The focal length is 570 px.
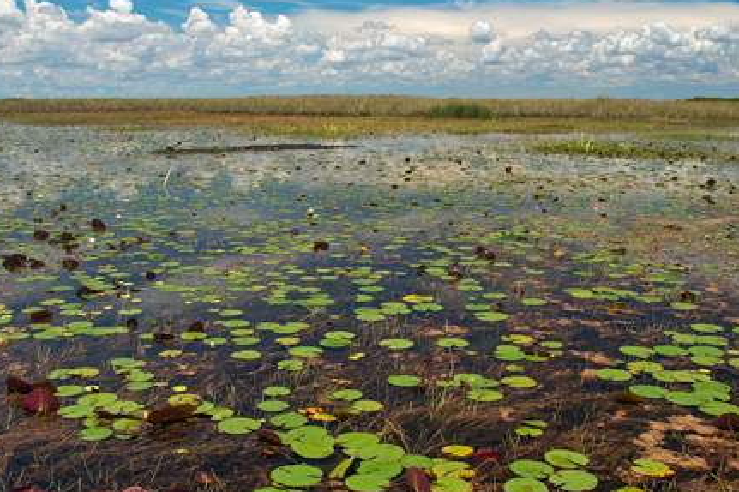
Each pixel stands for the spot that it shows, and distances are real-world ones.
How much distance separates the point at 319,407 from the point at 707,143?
22992 mm

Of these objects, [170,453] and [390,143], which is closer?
[170,453]

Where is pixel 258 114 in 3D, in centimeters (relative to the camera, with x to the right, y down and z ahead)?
(-831, -988, 4273)

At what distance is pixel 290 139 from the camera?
73.1 feet

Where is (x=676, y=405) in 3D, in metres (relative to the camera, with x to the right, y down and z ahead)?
(1.54, 0.80, 2.78)

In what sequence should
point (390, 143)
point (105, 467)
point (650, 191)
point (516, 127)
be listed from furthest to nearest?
point (516, 127), point (390, 143), point (650, 191), point (105, 467)

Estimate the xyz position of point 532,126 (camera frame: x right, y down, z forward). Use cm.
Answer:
(920, -676, 3165)

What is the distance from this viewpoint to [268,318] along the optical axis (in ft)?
13.2

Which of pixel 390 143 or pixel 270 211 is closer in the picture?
pixel 270 211

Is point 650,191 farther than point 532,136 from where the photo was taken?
No

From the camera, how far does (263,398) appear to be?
2899 millimetres

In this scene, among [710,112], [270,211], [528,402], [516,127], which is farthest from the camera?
[710,112]

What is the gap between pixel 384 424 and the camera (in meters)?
2.63

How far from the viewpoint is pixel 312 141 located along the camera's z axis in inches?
848

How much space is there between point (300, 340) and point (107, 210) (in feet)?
18.9

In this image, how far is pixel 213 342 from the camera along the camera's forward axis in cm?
358

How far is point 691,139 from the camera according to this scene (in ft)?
73.9

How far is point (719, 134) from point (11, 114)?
51.9 meters

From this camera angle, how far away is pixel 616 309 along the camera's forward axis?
161 inches

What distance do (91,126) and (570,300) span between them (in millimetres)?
32958

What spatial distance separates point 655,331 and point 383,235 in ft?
11.3

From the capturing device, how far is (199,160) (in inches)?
587

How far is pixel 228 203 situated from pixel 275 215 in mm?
1315
